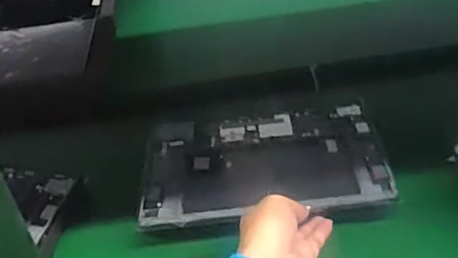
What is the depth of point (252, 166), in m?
0.58
